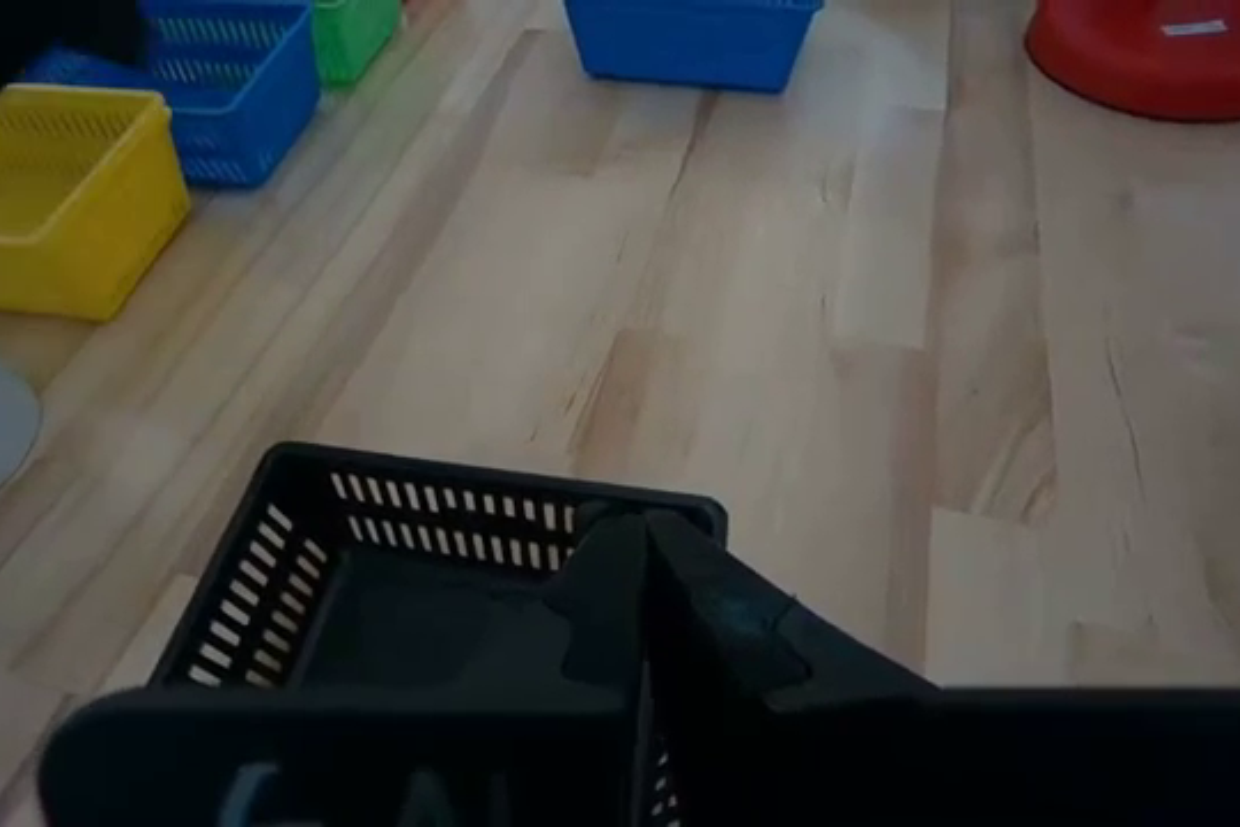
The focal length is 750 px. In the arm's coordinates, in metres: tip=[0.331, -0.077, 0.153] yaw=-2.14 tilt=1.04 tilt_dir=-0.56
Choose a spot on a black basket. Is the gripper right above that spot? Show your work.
Black basket: at (370, 609)
Spot straight below the gripper: (626, 809)
Error right in the picture ≈ -0.092 m
Error up in the picture ≈ 0.066 m
Picture right, in the arm's axes = (cos(yaw), sin(yaw)) = (cos(-2.14), sin(-2.14)) = (-0.539, -0.842)
Picture up, in the arm's axes = (-sin(yaw), cos(yaw)) = (0.842, -0.539)
Move = error right × picture right + error up × picture up = -0.092 × (-0.539, -0.842) + 0.066 × (0.842, -0.539) = (0.105, 0.042) m
Target = tip + move = (0.331, -0.077) + (0.105, 0.042) = (0.436, -0.035) m
Distance to move = √(0.105² + 0.042²) = 0.113 m
Lined up (within 0.02 m)? 0.113 ≥ 0.02, so no
